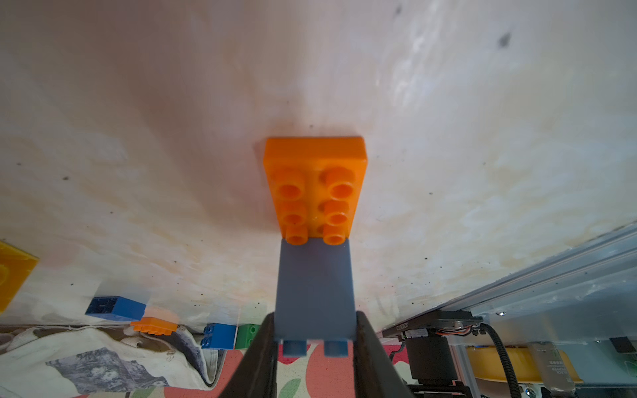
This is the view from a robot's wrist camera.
Weighing the larger blue brick near x=116, y=308 against the orange plate near x=315, y=169 for camera distance, the nearer is the orange plate.
